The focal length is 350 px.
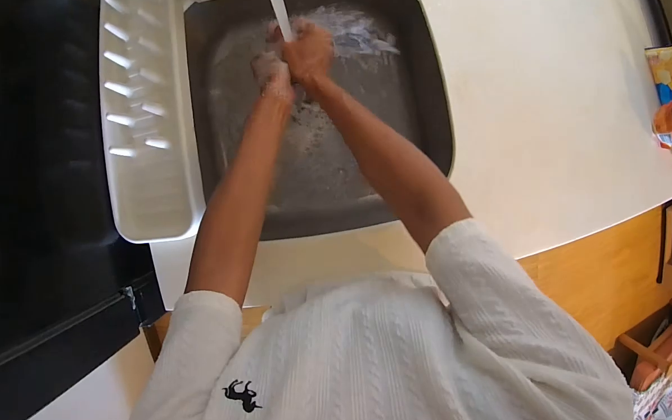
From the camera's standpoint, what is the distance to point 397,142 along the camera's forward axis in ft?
1.13

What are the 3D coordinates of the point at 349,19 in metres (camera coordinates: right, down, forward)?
(0.023, -0.254, 0.413)

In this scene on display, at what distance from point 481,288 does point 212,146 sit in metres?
0.51

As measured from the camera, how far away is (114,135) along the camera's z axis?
417 mm

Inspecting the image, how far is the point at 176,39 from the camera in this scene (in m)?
0.40

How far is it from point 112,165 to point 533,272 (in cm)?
147.4

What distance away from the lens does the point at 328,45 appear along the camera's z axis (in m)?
0.44

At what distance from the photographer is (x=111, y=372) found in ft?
1.09

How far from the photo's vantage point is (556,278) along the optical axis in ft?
4.18

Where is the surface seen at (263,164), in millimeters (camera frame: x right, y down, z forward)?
(-83, -52, 390)

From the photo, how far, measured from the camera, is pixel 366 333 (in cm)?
26.1

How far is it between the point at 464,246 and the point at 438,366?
0.10 m

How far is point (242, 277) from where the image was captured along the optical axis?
1.100ft

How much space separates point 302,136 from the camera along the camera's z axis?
630 millimetres

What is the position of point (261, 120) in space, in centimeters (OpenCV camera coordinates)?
(-8.9, -10.6, 39.6)

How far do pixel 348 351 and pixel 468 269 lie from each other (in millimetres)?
110
